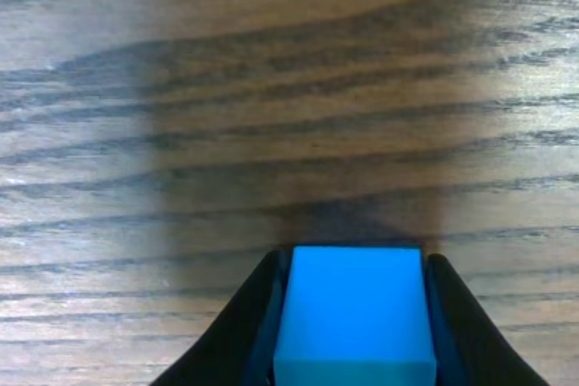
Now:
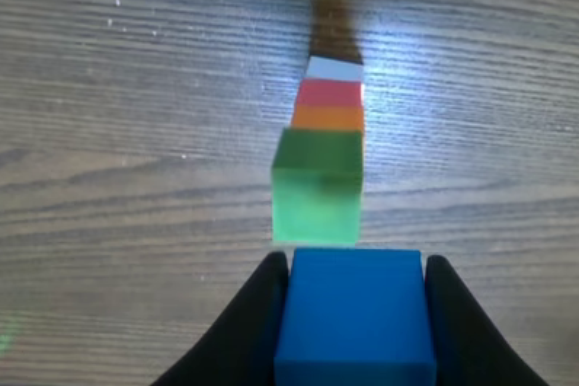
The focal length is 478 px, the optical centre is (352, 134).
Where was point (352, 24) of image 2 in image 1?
out of view
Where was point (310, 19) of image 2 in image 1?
out of view
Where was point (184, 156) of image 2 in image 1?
out of view
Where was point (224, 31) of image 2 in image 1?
out of view
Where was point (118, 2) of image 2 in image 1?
out of view
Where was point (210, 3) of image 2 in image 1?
out of view
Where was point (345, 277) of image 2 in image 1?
on the gripper
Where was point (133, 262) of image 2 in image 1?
out of view
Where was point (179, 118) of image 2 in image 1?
out of view
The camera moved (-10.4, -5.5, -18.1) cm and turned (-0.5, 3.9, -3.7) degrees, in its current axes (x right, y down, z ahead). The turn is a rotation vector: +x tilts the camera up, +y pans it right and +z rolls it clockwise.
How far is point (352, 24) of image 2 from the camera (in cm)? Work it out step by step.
In image 1: out of view, so can't triangulate
Depth by eye ≈ 21.6 cm
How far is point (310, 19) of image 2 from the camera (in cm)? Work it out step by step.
In image 1: out of view, so can't triangulate
Depth by eye ≈ 21.5 cm
